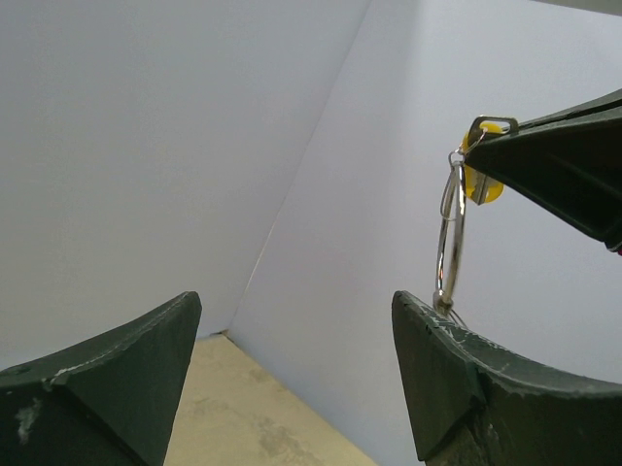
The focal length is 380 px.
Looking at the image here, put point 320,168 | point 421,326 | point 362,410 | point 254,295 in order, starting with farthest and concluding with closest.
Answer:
point 254,295
point 320,168
point 362,410
point 421,326

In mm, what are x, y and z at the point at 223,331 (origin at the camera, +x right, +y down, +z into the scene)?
(-237, 243, 962)

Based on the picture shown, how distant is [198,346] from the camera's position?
0.83 m

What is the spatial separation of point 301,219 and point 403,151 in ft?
0.93

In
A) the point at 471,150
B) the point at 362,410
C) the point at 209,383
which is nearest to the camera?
the point at 471,150

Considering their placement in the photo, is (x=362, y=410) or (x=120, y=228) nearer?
(x=120, y=228)

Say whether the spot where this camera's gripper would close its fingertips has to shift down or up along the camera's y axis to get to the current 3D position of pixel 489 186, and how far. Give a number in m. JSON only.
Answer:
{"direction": "up", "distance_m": 0.053}

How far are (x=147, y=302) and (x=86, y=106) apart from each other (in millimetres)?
378

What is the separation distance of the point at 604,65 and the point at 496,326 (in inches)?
18.61

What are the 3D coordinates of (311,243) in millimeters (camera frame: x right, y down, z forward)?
(-10, 16, 882)

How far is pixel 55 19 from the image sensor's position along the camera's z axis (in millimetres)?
449

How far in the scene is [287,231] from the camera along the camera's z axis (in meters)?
0.92

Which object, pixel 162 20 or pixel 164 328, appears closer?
pixel 164 328

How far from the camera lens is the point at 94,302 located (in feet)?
2.11

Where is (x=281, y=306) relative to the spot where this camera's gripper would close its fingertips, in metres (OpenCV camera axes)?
(-0.075, 0.143, 0.759)

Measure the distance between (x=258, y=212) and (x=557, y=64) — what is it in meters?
0.65

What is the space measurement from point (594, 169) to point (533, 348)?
542 millimetres

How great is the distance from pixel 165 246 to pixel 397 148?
50.6cm

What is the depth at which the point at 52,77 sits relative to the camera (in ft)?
1.54

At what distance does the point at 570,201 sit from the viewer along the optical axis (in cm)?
19.6

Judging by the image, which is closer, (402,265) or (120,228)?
(120,228)

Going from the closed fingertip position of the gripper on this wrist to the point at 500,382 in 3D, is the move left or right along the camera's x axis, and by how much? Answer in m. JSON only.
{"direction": "right", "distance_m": 0.040}

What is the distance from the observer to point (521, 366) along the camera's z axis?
0.08 m

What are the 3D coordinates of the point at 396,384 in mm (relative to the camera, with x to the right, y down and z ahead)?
(158, 293, 741)

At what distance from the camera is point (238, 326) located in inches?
38.09

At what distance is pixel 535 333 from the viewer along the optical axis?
2.058 feet

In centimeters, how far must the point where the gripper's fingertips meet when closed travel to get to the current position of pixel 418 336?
5.4
